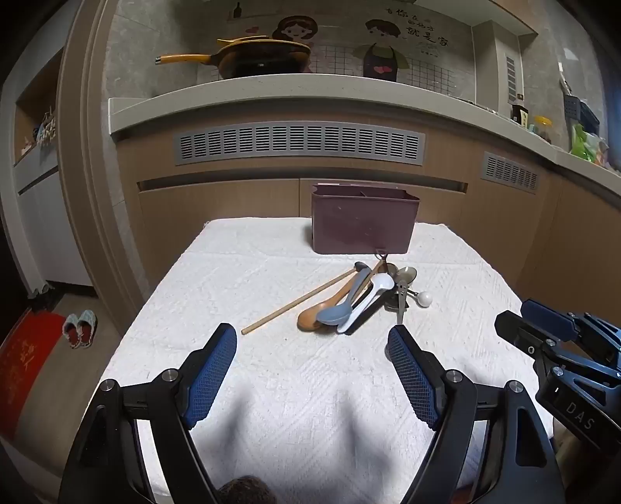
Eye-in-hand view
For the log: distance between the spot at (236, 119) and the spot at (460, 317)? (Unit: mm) 553
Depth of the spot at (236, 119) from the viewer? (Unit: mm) 432
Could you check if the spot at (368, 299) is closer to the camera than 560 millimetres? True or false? true
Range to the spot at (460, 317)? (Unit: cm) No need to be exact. 27
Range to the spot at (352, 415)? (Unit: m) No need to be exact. 0.17
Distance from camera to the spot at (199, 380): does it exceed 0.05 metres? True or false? true
